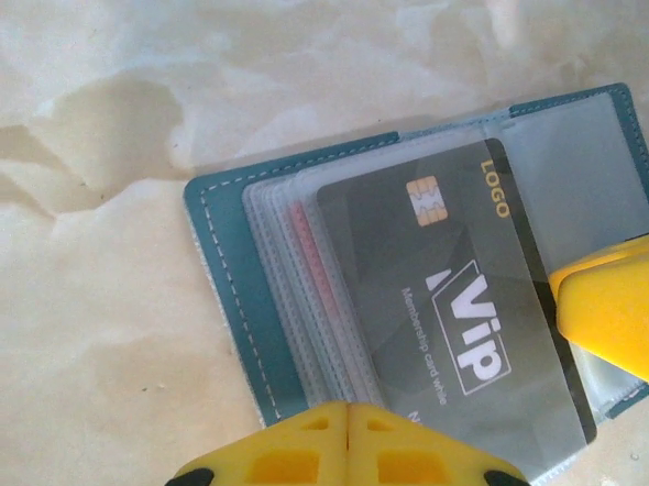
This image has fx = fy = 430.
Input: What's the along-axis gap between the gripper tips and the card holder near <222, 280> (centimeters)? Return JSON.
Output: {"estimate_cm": 1.8}
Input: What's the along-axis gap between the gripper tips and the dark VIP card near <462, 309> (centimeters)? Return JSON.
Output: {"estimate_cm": 2.0}
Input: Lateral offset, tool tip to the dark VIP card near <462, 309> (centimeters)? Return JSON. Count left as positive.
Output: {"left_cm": -2.7}
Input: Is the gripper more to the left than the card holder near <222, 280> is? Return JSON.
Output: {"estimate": false}
